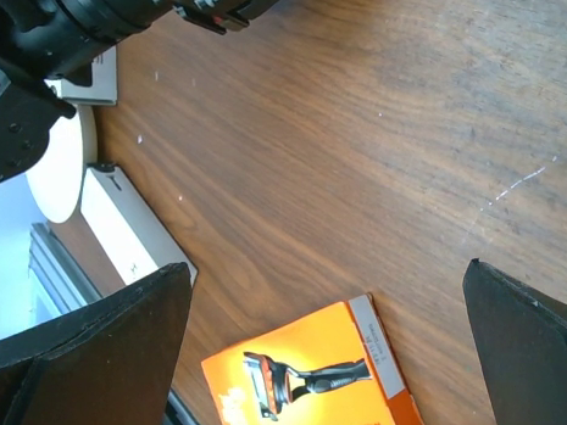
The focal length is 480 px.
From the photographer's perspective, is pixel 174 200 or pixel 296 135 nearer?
pixel 296 135

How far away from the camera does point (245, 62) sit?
1.172 ft

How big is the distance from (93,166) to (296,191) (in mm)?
275

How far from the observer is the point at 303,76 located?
1.036ft

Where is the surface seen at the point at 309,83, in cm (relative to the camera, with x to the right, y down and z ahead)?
(1.7, -8.4, 31.3)

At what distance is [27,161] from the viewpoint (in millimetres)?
312

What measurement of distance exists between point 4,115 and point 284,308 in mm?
214

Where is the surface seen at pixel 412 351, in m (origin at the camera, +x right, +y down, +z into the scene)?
(0.076, 0.082, 0.275)

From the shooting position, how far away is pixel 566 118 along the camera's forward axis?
0.201 meters

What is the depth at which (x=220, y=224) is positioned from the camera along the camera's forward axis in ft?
1.323

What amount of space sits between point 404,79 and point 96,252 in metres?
0.463

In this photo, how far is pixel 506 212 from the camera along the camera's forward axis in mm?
225

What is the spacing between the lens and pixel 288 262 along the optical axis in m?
0.347

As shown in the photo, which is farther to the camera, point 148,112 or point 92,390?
point 148,112

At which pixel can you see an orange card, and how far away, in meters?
(315, 408), 0.309 meters

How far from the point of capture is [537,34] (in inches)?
8.11

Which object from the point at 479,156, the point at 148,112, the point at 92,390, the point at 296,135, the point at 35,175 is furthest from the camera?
the point at 35,175

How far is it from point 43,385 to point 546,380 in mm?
89
